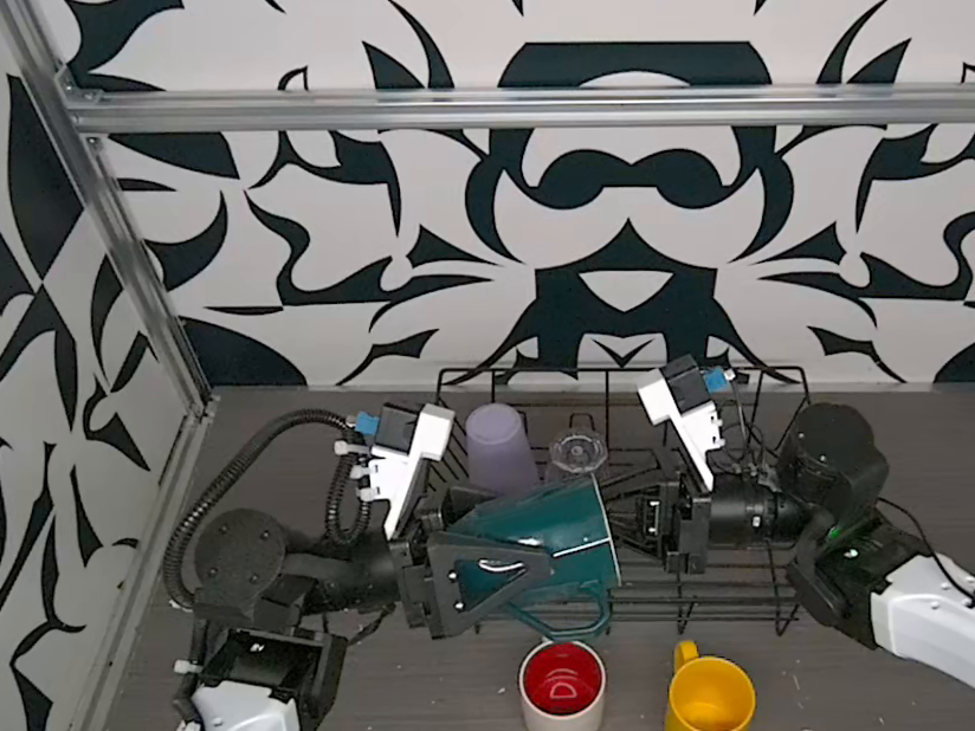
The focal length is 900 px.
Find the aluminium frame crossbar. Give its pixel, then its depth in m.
(589, 108), 0.954 m
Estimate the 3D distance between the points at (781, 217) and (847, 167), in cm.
9.5
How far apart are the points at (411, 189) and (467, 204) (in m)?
0.068
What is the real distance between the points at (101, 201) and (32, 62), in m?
0.160
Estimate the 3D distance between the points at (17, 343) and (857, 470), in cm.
82.7
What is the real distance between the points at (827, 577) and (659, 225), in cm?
59.8
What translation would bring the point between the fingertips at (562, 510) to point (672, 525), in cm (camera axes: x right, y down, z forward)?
8.1, 1.1, -1.6
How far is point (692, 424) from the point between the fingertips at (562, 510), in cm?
11.6
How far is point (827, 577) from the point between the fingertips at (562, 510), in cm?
19.7
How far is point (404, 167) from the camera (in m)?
1.034
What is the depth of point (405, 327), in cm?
120.5
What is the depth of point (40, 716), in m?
0.943
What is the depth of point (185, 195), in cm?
104.3
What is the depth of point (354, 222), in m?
1.084
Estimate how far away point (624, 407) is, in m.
1.133
